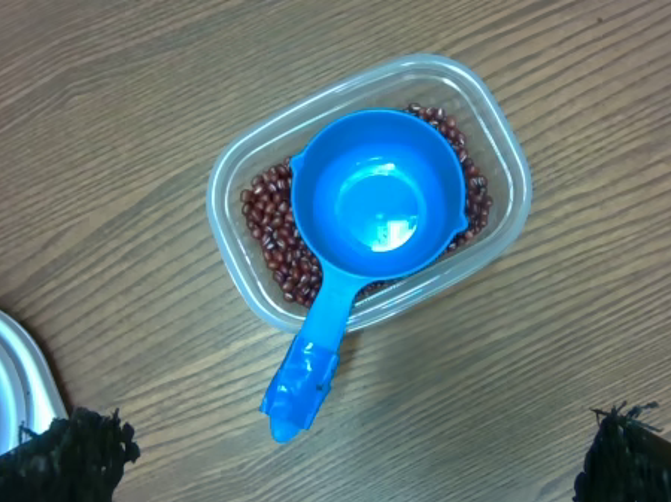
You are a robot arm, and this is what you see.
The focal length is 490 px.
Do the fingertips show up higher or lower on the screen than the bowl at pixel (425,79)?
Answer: lower
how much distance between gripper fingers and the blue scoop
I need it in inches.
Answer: 7.5 inches
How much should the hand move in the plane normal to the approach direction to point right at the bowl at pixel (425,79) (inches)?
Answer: 1.3 inches to the right, then 2.1 inches up
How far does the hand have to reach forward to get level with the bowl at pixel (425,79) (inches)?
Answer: 8.0 inches
